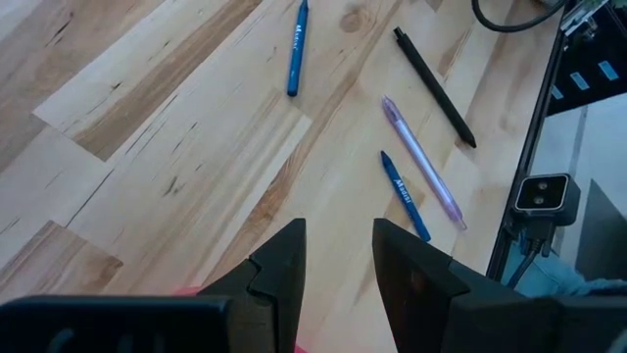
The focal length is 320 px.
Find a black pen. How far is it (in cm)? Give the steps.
Position in the image: (404, 40)
Opposite edges: (395, 28), (474, 147)
Apparent size = √((474 - 395)² + (147 - 28)²) = 143 px
True size ≈ 14.6 cm
Depth = focal length · true size / apparent size = 320 · 14.6 / 143 = 32.7 cm
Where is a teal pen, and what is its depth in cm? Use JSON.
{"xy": [388, 166], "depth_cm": 27.3}
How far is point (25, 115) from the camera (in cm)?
16.9
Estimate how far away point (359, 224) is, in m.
0.26
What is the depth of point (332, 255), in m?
0.24
